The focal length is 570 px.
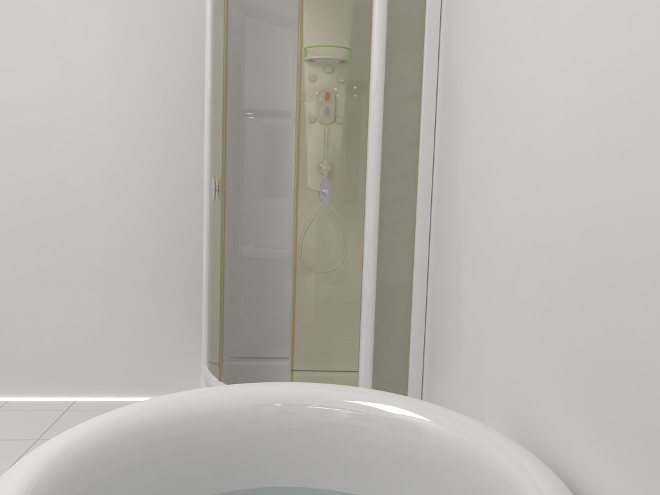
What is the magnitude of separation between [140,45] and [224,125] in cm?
88

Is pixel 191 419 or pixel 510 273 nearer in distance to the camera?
pixel 191 419

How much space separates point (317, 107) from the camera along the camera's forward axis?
6.76ft

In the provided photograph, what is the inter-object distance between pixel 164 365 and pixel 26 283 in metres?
0.80

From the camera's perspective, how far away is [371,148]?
205 centimetres

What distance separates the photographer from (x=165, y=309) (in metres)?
2.97

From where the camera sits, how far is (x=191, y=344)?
9.84ft

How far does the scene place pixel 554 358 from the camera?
1.16 meters

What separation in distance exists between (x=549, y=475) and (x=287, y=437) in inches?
23.3

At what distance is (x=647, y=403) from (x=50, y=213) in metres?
2.79

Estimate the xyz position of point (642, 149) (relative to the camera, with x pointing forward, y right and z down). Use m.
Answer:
(0.89, 0.49, -0.15)

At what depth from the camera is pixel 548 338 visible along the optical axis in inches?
46.7

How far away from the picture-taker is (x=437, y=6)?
6.77 feet

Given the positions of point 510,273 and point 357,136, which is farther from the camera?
point 357,136

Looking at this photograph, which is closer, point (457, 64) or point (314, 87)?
point (457, 64)

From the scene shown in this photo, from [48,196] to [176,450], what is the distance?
208 cm

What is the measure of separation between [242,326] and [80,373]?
868 mm

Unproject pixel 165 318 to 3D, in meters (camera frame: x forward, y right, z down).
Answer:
(2.98, -0.85, 0.37)

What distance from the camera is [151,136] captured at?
2.88 meters

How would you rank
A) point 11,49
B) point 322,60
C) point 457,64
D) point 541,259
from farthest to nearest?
point 11,49 → point 322,60 → point 457,64 → point 541,259

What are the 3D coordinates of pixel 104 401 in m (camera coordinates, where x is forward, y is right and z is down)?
(2.97, -1.17, 0.80)

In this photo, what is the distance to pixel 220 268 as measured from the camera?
238 cm

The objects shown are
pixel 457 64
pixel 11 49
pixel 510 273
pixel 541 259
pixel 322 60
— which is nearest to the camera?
pixel 541 259
